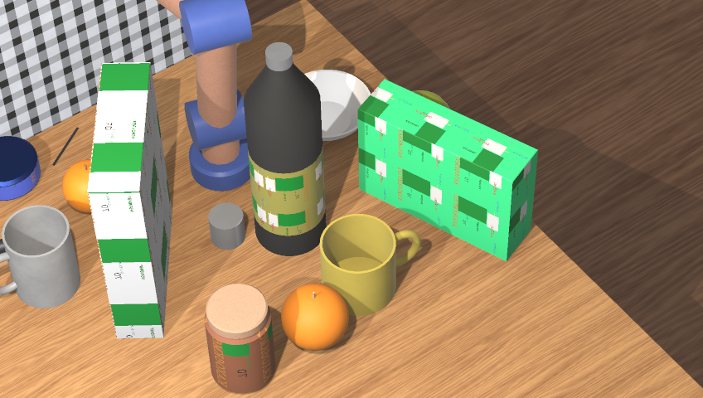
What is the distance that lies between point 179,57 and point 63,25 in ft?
0.875

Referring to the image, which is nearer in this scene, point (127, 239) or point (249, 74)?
point (127, 239)

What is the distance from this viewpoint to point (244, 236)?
2.251 meters

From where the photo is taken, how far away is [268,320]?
6.715 feet

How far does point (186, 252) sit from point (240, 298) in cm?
21.9

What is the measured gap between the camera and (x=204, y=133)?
2228 millimetres

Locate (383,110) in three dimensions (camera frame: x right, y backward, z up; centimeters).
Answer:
(3.8, -218.6, 10.6)

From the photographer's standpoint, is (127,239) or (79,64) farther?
(79,64)

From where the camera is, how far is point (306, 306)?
2.099 meters

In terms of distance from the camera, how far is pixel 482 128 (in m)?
2.165

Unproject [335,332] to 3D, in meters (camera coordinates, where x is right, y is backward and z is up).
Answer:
(-0.019, -2.107, -0.154)

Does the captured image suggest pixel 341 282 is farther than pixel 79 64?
No

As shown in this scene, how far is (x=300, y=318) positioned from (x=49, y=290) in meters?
0.309

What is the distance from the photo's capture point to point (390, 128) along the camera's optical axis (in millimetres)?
2179

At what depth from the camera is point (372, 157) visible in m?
2.239

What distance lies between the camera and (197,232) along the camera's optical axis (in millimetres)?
2264

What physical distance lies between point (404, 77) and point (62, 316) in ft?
5.026
